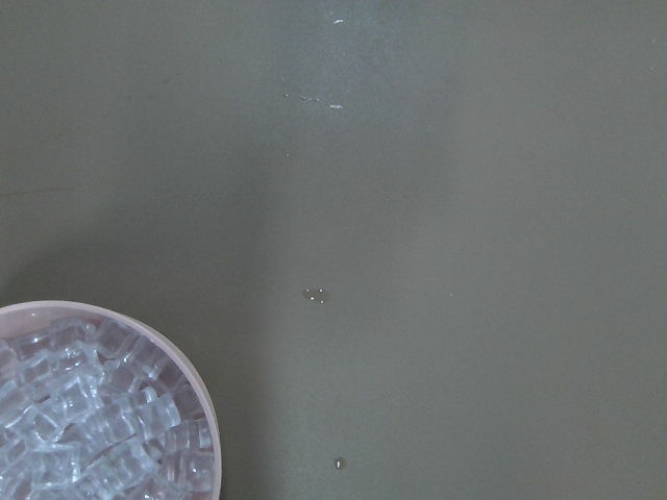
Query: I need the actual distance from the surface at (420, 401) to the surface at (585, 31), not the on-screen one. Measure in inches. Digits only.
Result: 13.4
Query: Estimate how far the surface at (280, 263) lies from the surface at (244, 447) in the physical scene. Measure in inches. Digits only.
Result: 5.8
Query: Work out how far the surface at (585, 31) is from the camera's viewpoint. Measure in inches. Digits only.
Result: 16.0
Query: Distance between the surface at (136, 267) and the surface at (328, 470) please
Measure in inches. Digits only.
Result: 8.7
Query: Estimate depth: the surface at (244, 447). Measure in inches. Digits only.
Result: 14.9
